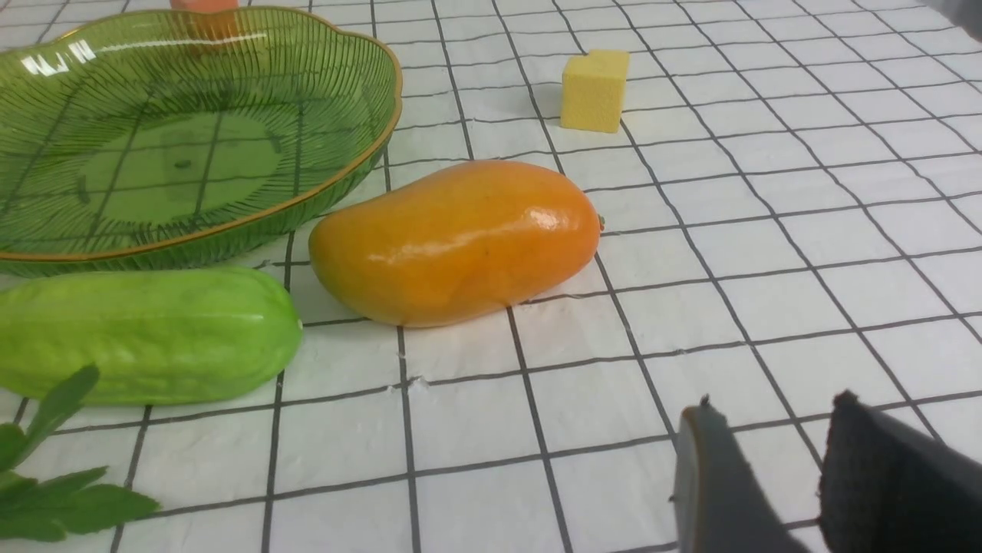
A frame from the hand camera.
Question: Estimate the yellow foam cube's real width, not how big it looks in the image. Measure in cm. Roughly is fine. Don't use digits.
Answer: Four centimetres.

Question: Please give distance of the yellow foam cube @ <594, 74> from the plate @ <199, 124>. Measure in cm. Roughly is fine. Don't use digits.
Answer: Twenty-four centimetres.

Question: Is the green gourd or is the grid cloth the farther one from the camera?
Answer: The grid cloth.

